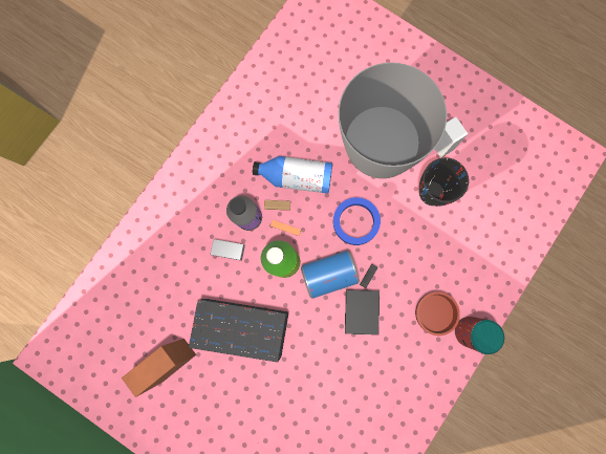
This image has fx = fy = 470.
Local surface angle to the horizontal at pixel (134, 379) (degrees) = 0°
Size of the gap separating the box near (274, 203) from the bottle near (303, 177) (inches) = 1.1 inches
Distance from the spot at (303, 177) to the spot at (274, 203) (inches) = 3.9 inches
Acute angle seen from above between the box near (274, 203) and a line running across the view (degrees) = 3°
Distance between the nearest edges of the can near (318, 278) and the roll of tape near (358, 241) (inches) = 0.8 inches
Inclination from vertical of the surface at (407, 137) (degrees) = 90°
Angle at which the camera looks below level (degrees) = 82°
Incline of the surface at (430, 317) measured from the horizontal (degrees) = 0°
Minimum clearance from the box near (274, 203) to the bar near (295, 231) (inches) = 0.9 inches
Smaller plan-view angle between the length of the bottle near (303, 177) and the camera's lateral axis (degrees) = 8°
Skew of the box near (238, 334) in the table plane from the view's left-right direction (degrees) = 10°
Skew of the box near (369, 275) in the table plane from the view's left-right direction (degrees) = 59°
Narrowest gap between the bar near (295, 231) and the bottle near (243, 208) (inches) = 0.9 inches
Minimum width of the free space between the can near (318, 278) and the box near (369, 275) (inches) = 0.3 inches
